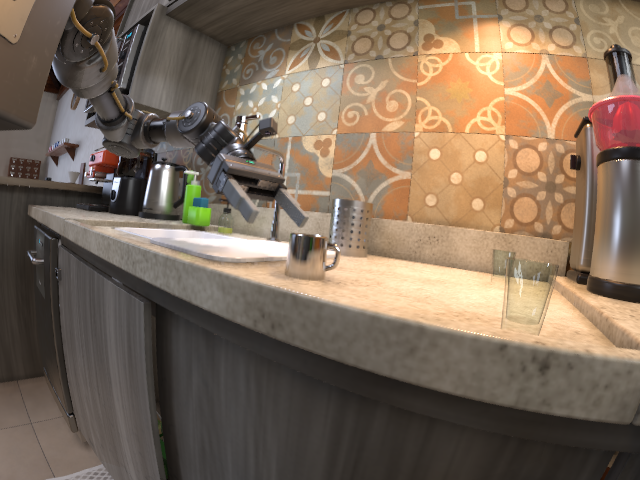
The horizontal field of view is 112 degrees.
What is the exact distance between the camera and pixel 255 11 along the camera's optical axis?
958 mm

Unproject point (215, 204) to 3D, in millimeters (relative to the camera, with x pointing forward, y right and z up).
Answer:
(1198, -399, 136)

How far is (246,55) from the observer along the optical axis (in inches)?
45.84

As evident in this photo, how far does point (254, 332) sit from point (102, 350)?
19.31 inches

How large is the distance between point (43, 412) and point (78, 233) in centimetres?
121.2

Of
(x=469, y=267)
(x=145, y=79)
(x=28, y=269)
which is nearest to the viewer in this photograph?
(x=469, y=267)

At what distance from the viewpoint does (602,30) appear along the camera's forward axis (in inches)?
19.65

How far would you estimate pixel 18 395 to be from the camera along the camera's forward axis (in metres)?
1.009

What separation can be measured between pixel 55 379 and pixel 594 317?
5.147 feet

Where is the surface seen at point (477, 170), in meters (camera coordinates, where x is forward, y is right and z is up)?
(0.720, 0.384, 0.169)

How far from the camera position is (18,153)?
3.137 meters

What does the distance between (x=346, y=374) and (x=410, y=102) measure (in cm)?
76.2

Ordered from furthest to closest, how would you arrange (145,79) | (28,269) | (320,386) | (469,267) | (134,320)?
1. (28,269)
2. (145,79)
3. (469,267)
4. (134,320)
5. (320,386)

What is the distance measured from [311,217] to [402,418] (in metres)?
0.734

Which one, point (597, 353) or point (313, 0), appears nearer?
point (597, 353)

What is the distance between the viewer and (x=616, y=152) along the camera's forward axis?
1.031 ft

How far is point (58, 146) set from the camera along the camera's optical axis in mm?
2447

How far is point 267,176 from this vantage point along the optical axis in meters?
0.491

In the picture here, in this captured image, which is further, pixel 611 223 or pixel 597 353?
pixel 611 223

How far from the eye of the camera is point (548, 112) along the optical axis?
61.5 centimetres

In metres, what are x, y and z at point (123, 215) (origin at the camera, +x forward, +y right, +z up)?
(1.151, -0.793, 0.099)

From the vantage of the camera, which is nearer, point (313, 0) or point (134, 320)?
point (134, 320)

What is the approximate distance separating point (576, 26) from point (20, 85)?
1103 millimetres
